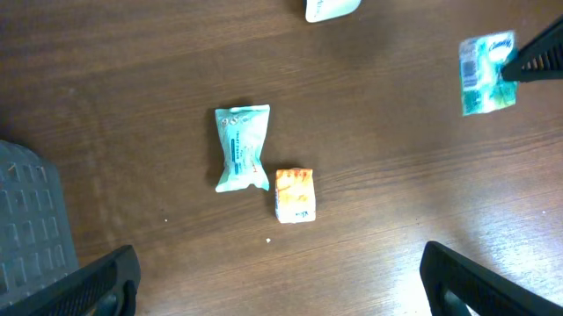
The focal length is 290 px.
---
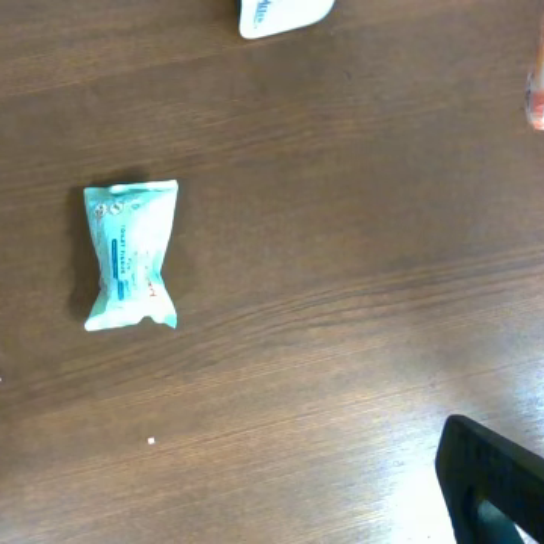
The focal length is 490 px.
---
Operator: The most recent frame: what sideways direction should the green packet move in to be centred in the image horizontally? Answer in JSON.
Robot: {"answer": "right"}
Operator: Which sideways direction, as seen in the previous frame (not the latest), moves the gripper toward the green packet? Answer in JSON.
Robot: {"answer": "right"}
